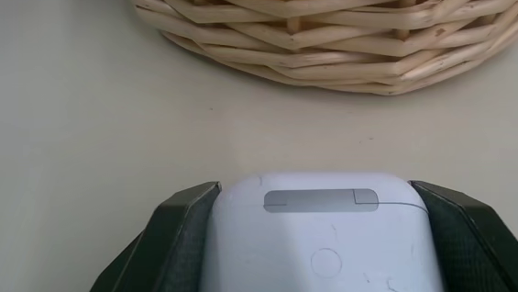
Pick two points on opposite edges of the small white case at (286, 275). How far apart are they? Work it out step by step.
Actual span ≈ 4.9 cm
Opposite edges: (202, 278), (439, 272)
Span in the image = √((439 - 202)² + (278 - 272)²) = 237 px
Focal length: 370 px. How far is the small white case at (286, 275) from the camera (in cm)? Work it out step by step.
Depth = focal length × actual span / span in the image = 370 × 4.9 / 237 = 7.6 cm
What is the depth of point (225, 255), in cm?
7.6
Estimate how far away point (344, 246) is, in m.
0.07
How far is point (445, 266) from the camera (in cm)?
7.8
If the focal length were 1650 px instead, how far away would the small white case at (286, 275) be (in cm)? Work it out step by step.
Depth = focal length × actual span / span in the image = 1650 × 4.9 / 237 = 34.1 cm
